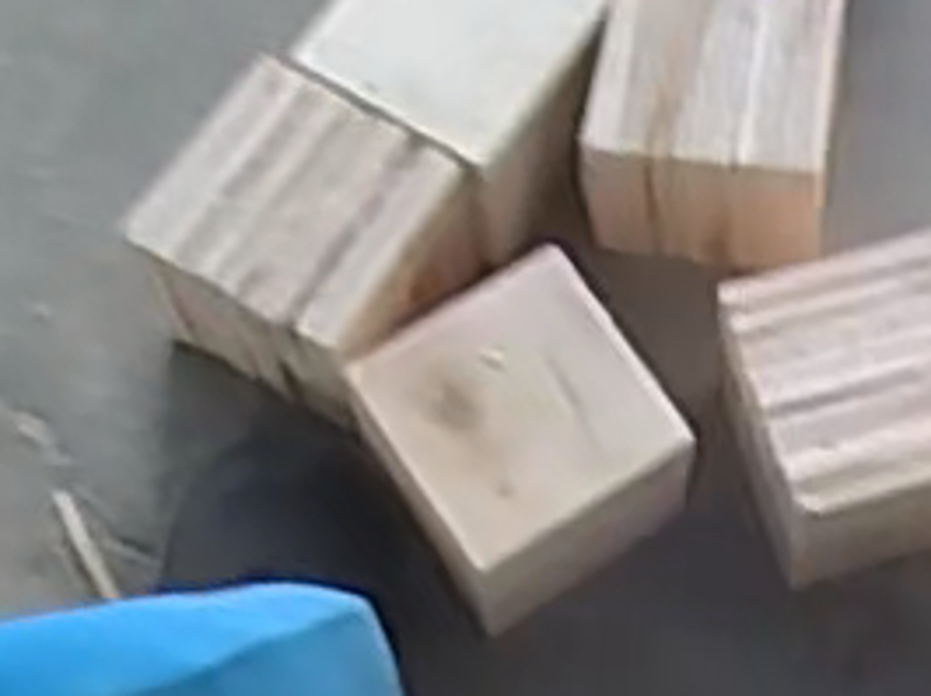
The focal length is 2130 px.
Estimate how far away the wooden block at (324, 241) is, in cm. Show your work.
Opposite edges: (396, 123), (204, 354)
True size ~ 11.9 cm
Size in pixels = sqrt((396 - 204)**2 + (354 - 123)**2) = 300 px
Distance = focal length * true size / size in pixels = 2130 * 11.9 / 300 = 84.5 cm
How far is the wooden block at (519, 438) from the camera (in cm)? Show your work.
Opposite edges: (440, 305), (606, 564)
True size ~ 11.6 cm
Size in pixels = sqrt((606 - 440)**2 + (564 - 305)**2) = 308 px
Distance = focal length * true size / size in pixels = 2130 * 11.6 / 308 = 80.2 cm
